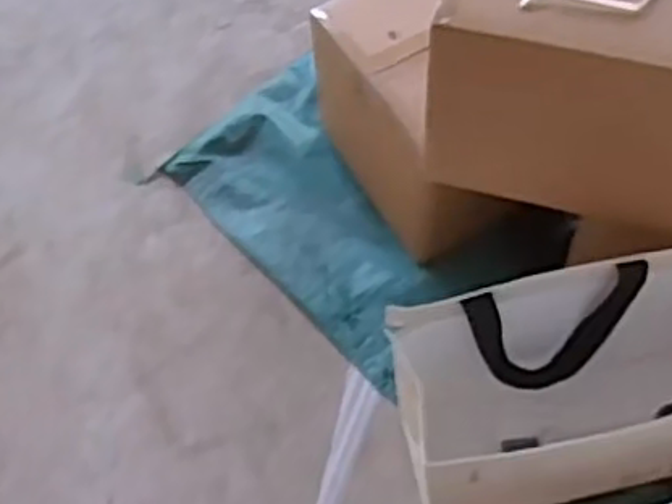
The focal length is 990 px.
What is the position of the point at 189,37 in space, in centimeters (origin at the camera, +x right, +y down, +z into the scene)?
(-23.3, -34.3, 155.0)

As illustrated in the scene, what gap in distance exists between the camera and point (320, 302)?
1.31 m

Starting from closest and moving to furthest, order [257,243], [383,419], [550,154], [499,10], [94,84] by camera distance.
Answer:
[499,10] < [550,154] < [383,419] < [257,243] < [94,84]

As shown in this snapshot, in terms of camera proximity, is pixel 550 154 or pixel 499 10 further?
pixel 550 154

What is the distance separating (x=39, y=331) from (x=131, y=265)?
0.14m

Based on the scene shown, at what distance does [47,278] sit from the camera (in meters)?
1.33

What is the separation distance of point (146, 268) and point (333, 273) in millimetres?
250

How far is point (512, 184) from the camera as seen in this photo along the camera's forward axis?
1038 millimetres

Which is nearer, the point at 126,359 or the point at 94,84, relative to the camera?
the point at 126,359

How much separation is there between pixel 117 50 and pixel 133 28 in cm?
4.8

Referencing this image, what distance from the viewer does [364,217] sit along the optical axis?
54.42 inches

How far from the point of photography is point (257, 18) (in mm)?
1564

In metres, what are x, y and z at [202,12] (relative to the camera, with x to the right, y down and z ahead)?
(-0.216, -0.391, 1.572)

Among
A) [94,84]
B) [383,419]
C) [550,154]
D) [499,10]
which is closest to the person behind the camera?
[499,10]

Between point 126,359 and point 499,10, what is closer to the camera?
point 499,10

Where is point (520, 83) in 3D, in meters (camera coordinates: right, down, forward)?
(0.171, -0.157, 0.904)

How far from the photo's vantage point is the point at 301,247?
1.32 m

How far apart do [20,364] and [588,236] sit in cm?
72.6

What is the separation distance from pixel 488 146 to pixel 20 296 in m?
0.68

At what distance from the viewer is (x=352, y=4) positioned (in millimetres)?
1215

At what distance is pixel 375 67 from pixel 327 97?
205 mm

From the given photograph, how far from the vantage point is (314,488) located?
1.20 metres

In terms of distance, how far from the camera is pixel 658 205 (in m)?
1.01
